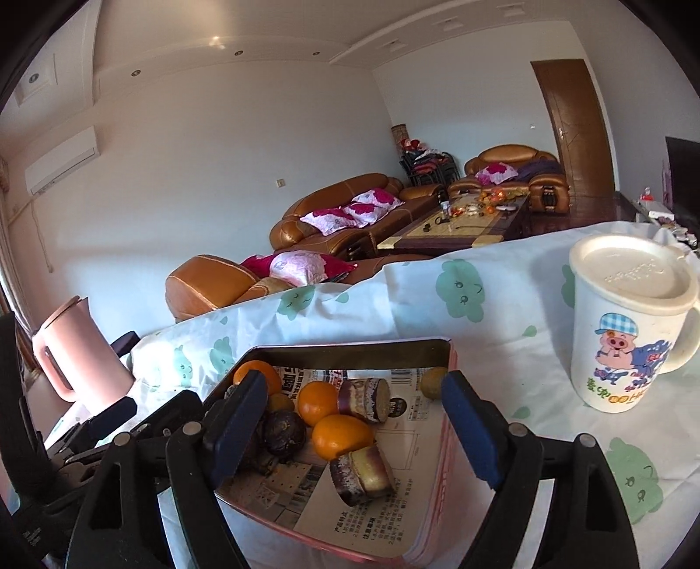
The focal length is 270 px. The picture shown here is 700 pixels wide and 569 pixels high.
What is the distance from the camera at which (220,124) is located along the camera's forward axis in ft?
6.75

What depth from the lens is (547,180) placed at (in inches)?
85.33

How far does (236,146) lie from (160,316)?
1815 mm

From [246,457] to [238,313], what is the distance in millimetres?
197

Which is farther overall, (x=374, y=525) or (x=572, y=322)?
(x=572, y=322)

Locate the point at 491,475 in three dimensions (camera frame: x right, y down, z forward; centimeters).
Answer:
(4.2, 5.3, 6.1)

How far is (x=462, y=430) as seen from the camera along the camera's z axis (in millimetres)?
86

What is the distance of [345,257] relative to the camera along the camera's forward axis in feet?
6.86

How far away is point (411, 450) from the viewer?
158 mm

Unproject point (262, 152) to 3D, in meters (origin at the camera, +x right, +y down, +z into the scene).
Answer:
(-0.969, -1.595, 2.455)

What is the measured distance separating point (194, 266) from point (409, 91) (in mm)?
4210

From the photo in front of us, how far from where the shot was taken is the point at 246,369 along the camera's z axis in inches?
9.04

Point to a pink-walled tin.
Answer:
(442, 442)

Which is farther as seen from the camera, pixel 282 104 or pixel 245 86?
pixel 282 104

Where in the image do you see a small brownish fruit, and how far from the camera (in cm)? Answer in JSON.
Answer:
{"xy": [431, 383], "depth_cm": 18.1}

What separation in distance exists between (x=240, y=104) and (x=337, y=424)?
321.8cm

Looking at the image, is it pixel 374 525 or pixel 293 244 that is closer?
pixel 374 525

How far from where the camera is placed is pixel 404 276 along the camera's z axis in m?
0.26

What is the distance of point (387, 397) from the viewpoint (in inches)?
7.64
